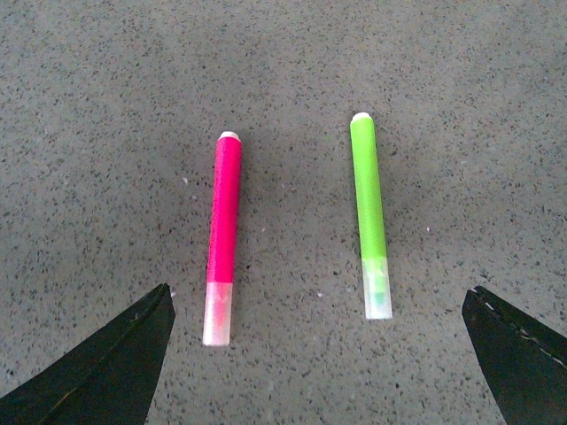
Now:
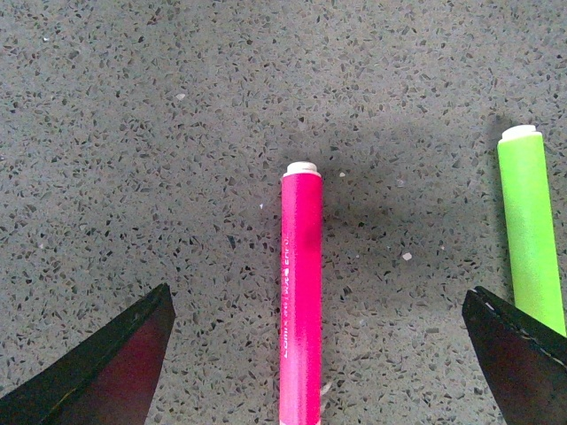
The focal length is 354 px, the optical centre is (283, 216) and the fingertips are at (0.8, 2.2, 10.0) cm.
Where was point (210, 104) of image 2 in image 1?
[177, 102]
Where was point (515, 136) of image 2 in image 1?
[356, 119]
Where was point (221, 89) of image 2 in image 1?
[184, 93]
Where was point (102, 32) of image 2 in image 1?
[114, 60]
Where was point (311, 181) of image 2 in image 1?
[232, 142]
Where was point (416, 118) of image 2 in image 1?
[303, 111]
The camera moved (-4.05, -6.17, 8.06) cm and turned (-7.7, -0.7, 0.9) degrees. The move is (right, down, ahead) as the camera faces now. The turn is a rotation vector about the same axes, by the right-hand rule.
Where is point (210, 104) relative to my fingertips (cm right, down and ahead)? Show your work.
In image 1: (177, 102)
Lens distortion: small
With the camera's turn undone = (177, 102) rotated by (7.7, 0.7, -0.9) degrees = (174, 49)
Parallax in y = 49 − 104 = -55 px
Pixels from centre = 49 − 216 = -167 px
Depth = (focal length × move down − pixels from centre × move ahead) / parallax = (354 × (-6.17) − (-167) × 8.06) / (-55) = (-2184.18 − (-1346.02)) / (-55) = -838.16 / (-55) = 15.2 cm
Right of the camera = (x − centre x) × depth / focal length = (210 − 283) × 15.2 / 354 = -3.1 cm
Down from the camera = (y − centre y) × depth / focal length = (104 − 216) × 15.2 / 354 = -4.8 cm
Offset = (right, down, depth) − fingertips = (-3.1, -4.8, 15.2) − (0.8, 2.2, 10.0) = (-3.9, -7.0, 5.2) cm
Between the fingers? no
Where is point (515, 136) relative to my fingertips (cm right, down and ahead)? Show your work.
In image 1: (356, 119)
Lens distortion: small
With the camera's turn undone = (356, 119) rotated by (7.7, 0.7, -0.9) degrees = (362, 64)
Parallax in x = 362 − 515 = -153 px
Pixels from centre = 362 − 283 = 79 px
Depth = (focal length × move right − pixels from centre × move ahead) / parallax = (354 × (-4.05) − 79 × 8.06) / (-153) = (-1433.7 − 636.74) / (-153) = -2070.44 / (-153) = 13.5 cm
Right of the camera = (x − centre x) × depth / focal length = (515 − 283) × 13.5 / 354 = 8.8 cm
Down from the camera = (y − centre y) × depth / focal length = (136 − 216) × 13.5 / 354 = -3.1 cm
Offset = (right, down, depth) − fingertips = (8.8, -3.1, 13.5) − (0.8, 2.2, 10.0) = (8.0, -5.3, 3.5) cm
Between the fingers? no
